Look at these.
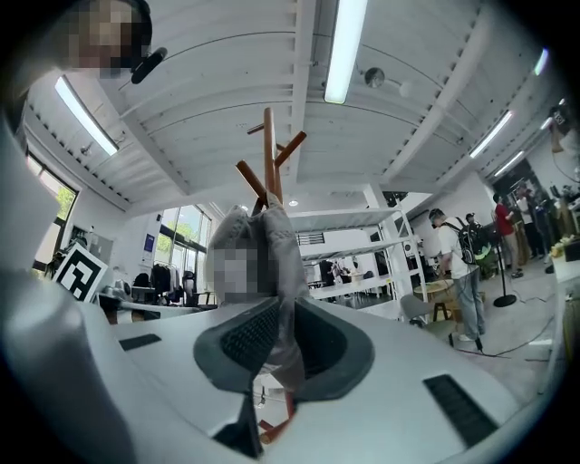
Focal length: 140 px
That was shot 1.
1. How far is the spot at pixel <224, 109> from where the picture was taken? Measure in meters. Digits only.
1.15
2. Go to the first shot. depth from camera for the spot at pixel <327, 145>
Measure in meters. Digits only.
1.80
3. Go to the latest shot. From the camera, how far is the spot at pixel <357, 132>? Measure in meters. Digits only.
1.59
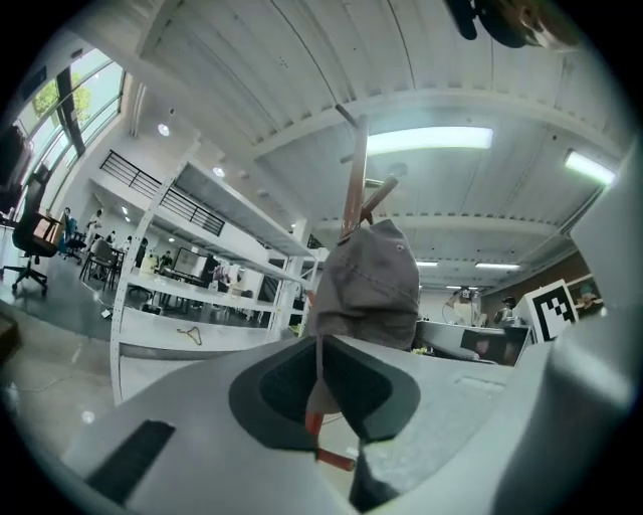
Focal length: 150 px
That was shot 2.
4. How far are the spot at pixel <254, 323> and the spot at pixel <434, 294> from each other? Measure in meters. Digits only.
5.78
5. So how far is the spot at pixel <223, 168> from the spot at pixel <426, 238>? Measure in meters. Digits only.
4.34
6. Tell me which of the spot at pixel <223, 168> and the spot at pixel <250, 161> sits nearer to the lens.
spot at pixel <250, 161>
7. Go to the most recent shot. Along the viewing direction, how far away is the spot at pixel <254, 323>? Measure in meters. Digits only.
3.63
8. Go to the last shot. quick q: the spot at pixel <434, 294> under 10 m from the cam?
Yep
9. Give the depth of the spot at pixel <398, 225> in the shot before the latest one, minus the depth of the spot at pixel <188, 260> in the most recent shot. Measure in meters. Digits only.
1.35
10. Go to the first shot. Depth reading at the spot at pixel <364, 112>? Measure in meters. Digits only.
1.30
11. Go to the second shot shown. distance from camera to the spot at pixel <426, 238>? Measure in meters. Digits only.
2.87
